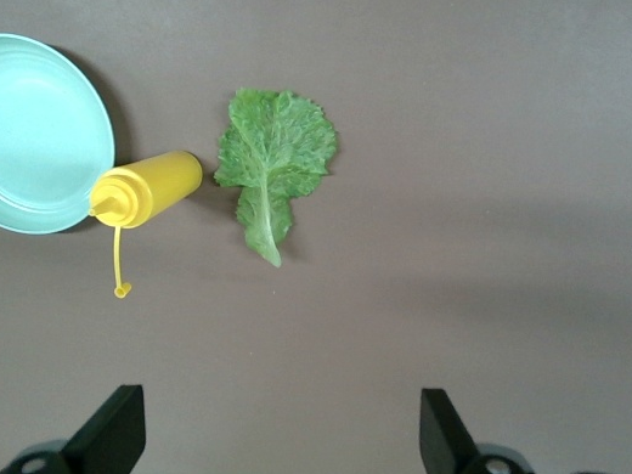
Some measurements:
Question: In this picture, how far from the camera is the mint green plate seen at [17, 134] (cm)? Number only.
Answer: 48.7

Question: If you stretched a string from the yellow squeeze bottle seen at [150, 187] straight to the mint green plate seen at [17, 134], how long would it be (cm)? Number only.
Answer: 23.3

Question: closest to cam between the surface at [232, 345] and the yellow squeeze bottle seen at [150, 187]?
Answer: yellow squeeze bottle seen at [150, 187]

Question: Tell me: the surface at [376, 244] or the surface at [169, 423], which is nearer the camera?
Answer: surface at [376, 244]

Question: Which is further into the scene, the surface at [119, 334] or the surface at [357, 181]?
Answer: surface at [119, 334]

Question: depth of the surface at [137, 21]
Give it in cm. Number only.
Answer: 45.1

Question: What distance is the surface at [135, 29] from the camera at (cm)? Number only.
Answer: 45.3

